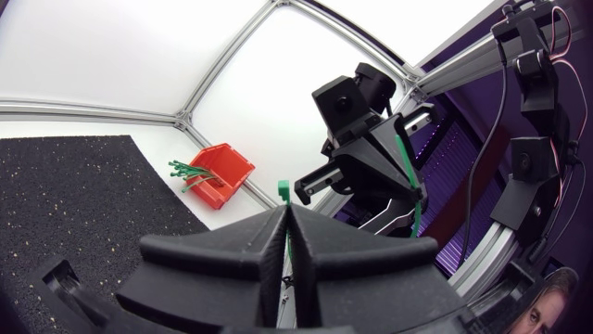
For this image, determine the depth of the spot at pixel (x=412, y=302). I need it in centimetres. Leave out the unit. 2.7
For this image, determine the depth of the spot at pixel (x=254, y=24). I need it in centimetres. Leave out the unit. 78.8
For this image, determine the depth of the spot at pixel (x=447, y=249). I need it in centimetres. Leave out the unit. 238.1
